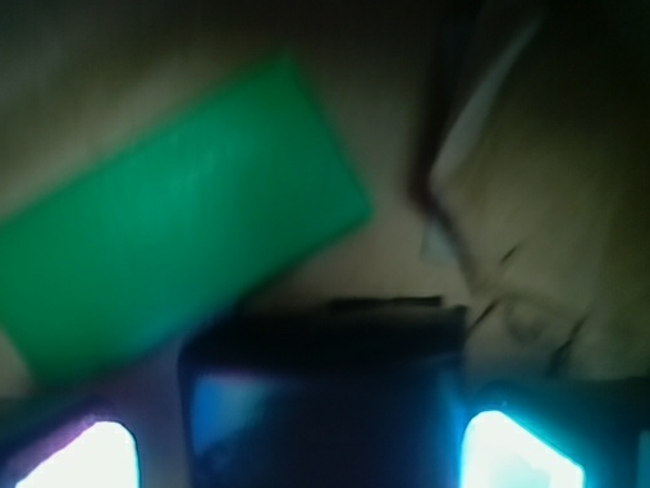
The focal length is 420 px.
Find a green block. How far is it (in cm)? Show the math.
Position in the image: (241, 186)
Opposite edges: (5, 330), (330, 131)
Size in the image = √((330 − 5)² + (330 − 131)²) = 381 px
True size ≈ 6.3 cm
Distance = focal length × true size ÷ size in the image = 420 × 6.3 ÷ 381 = 6.9 cm
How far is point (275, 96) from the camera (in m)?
0.066
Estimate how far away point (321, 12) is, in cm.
7.6
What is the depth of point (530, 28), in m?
0.077
